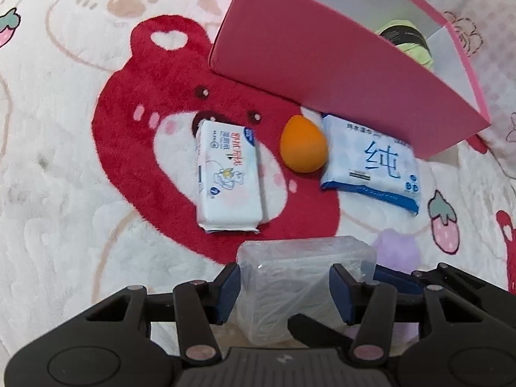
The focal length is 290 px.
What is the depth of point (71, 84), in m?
0.176
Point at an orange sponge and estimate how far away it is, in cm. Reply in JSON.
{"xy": [303, 145], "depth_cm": 22.7}
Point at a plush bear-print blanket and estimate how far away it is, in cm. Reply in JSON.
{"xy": [50, 181], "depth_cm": 15.0}
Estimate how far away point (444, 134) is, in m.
0.280
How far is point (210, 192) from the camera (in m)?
0.187
